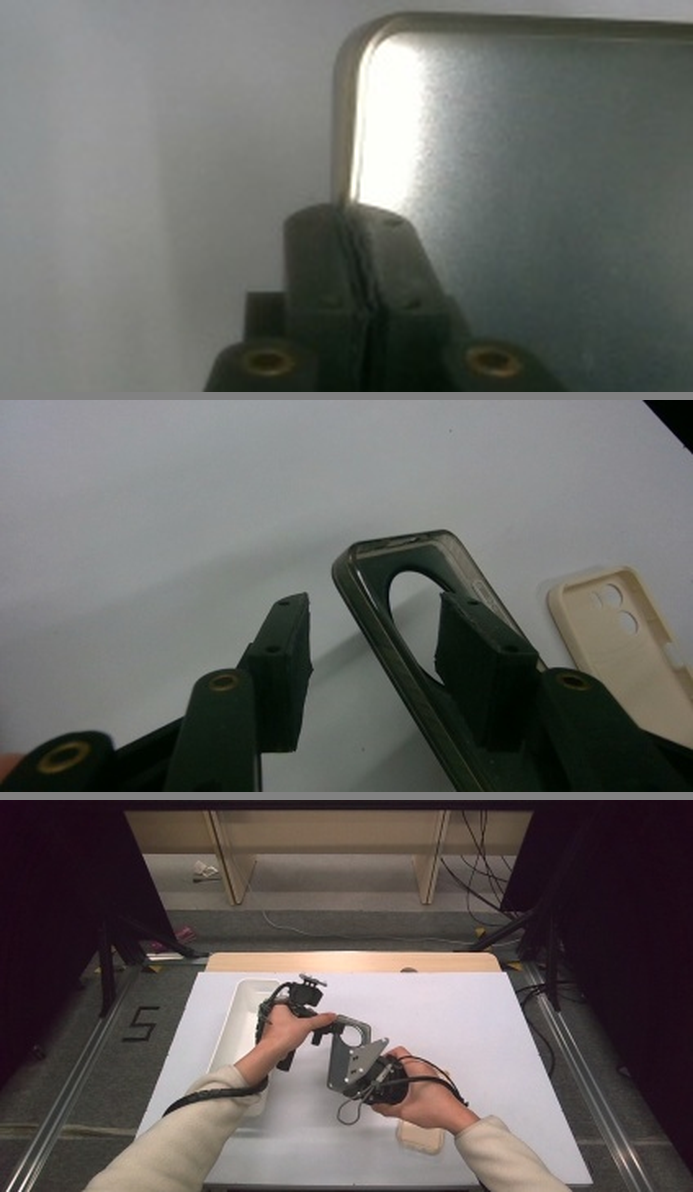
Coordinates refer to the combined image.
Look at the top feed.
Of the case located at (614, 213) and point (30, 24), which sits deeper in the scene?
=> point (30, 24)
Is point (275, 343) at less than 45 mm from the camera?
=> nope
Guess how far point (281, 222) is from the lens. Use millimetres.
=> 191 mm
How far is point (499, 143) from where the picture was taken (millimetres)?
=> 150 mm
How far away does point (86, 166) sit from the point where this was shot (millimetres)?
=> 184 mm
